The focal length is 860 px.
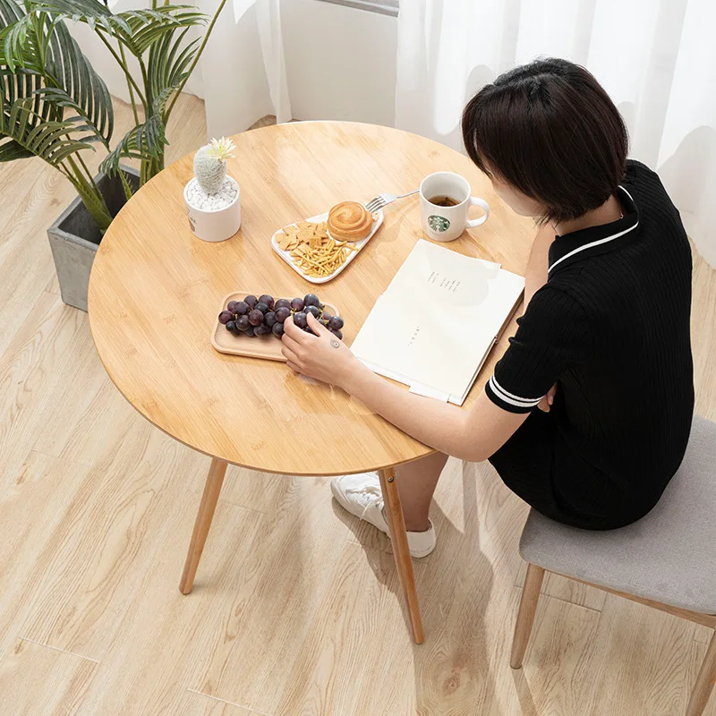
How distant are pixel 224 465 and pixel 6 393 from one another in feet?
2.89

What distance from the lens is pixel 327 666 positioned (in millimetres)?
1832

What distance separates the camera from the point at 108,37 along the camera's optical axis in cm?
279

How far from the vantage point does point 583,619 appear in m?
1.91

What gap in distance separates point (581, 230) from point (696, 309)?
1.33 meters

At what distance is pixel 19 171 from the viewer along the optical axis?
106 inches

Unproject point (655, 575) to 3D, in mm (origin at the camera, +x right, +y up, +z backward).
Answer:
(484, -353, -1406)

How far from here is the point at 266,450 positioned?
4.25ft

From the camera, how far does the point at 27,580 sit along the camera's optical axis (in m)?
1.93

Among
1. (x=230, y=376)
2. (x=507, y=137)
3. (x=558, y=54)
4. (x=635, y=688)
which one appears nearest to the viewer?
(x=507, y=137)

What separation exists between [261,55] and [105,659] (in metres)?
1.82

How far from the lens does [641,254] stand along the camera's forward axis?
1.23m

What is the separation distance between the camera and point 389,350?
4.62ft

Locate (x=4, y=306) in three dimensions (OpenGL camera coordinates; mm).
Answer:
(-972, 141, -2373)

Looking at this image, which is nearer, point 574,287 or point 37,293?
point 574,287

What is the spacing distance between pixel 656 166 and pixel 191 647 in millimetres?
1781

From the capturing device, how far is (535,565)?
1496mm

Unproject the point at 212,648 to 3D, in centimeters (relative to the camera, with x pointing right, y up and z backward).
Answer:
(-31, -62, -185)

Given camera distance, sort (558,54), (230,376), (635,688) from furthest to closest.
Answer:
1. (558,54)
2. (635,688)
3. (230,376)

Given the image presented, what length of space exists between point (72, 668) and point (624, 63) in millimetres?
1960

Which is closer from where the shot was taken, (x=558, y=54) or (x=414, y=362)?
(x=414, y=362)

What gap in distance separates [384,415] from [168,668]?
87 cm
